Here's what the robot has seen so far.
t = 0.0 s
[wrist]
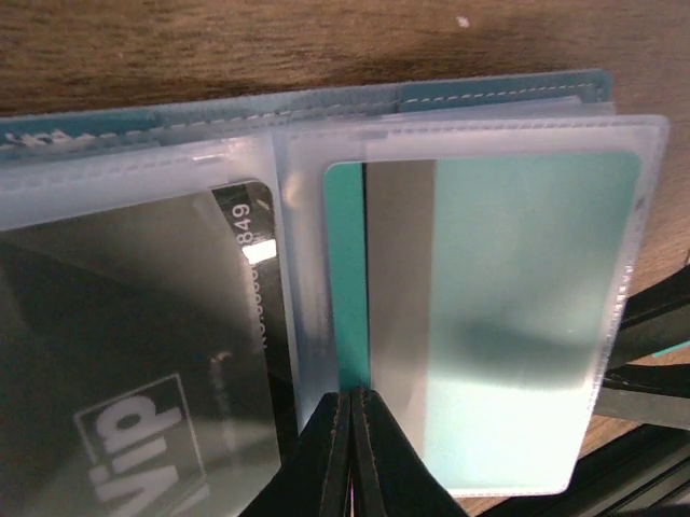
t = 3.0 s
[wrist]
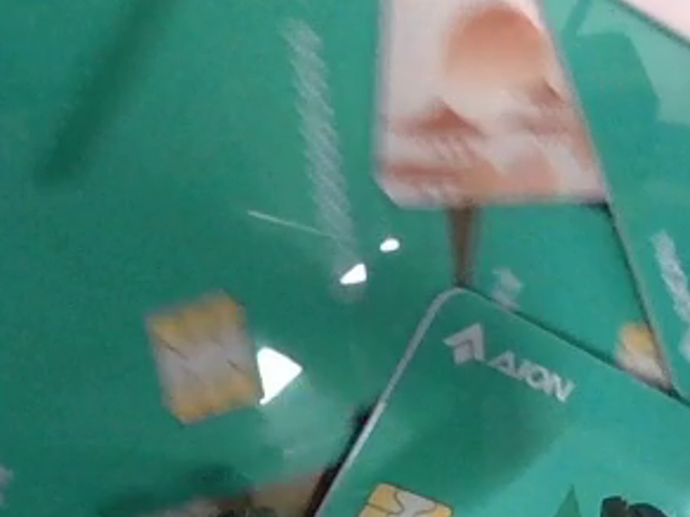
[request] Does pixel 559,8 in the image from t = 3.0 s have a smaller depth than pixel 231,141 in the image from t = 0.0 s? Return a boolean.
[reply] False
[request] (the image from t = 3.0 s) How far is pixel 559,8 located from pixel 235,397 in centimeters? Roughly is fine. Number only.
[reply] 5
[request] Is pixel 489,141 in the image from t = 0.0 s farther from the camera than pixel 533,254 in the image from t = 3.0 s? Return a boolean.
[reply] False
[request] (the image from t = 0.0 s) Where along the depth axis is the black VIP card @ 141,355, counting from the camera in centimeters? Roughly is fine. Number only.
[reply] 6
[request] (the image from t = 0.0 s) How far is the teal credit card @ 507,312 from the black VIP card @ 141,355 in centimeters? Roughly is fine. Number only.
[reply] 7
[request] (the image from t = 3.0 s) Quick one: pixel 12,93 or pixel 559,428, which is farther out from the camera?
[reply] pixel 559,428
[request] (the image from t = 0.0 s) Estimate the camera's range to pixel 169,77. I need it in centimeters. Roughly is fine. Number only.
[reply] 6
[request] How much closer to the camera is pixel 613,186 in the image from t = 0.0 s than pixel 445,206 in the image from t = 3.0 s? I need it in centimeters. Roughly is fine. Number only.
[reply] 2
